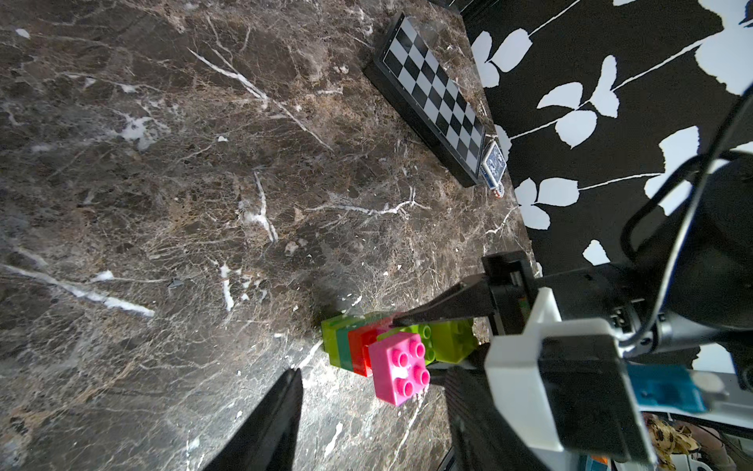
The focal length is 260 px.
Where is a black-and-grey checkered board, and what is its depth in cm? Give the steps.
Pixel: (417, 69)
Opposite edges: (394, 38), (480, 156)
Span in the image = √((480 - 394)² + (156 - 38)²) = 146 px
Actual span ≈ 26.1 cm
Depth = focal length · actual span / span in the image = 260 · 26.1 / 146 = 46.5 cm
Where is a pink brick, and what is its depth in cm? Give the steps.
Pixel: (398, 367)
Opposite edges: (373, 373), (424, 364)
Span in the image = √((424 - 373)² + (373 - 364)²) = 52 px
Actual span ≈ 3.5 cm
Depth = focal length · actual span / span in the image = 260 · 3.5 / 52 = 17.5 cm
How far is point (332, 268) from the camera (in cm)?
31.3
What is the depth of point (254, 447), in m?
0.062
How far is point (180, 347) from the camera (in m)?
0.214
